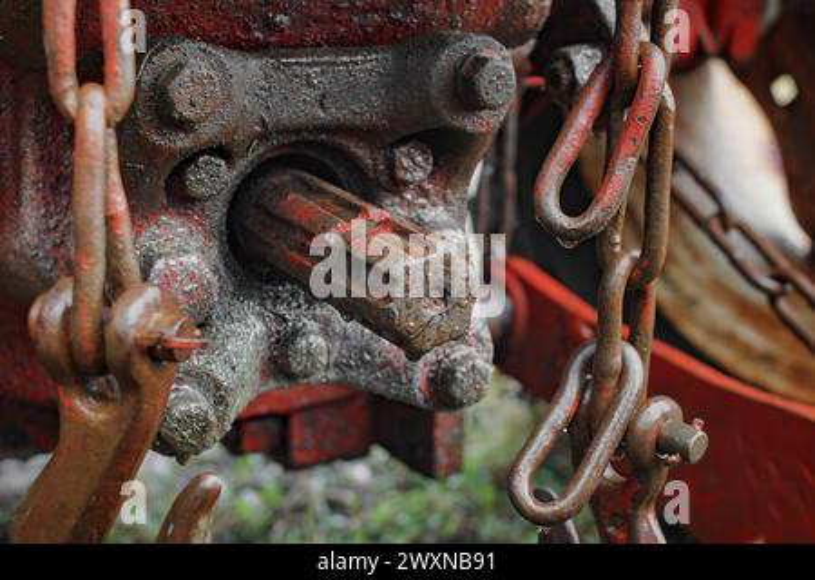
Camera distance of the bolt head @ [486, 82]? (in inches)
Roughly 25.0 in from the viewpoint.
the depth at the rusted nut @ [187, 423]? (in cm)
59.9 cm or so.
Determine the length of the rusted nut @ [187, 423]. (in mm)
I make the rusted nut @ [187, 423] about 24 mm.
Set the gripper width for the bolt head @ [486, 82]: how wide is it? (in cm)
The bolt head @ [486, 82]: about 1.9 cm.
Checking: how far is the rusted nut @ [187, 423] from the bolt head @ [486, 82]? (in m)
Somewhere around 0.153 m.
